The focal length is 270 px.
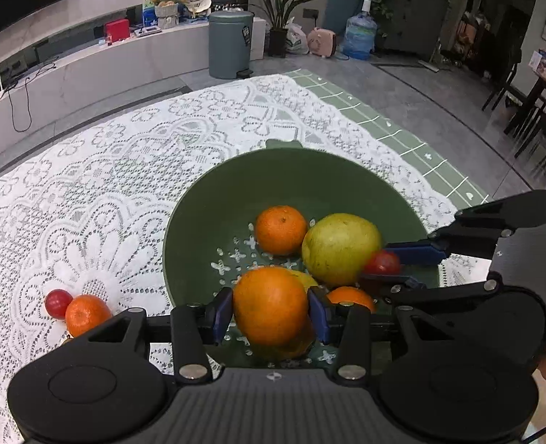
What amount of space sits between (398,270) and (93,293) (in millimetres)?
270

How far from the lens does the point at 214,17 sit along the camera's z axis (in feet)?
3.709

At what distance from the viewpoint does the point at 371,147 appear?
1.303ft

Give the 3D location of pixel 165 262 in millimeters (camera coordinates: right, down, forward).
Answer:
(-66, 25, 156)

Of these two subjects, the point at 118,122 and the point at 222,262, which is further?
the point at 118,122

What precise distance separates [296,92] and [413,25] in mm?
2754

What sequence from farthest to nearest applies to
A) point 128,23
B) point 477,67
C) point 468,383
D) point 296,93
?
point 477,67 → point 128,23 → point 296,93 → point 468,383

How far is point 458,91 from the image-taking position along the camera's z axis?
6.888 ft

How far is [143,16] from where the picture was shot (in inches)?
45.79

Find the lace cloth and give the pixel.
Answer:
(91,204)

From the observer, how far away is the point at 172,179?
313 mm

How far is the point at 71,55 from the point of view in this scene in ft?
3.339

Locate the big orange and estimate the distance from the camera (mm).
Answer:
[270,306], 129 mm

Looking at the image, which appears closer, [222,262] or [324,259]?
[324,259]

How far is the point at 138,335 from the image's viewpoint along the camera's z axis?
0.074 meters

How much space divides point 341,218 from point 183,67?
1.631 m

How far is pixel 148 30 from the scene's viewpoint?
118.1cm

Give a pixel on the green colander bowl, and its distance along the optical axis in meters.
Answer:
(207, 204), 0.214 meters

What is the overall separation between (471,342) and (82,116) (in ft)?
5.463

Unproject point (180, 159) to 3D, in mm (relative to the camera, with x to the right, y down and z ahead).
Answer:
(-122, -83, 336)
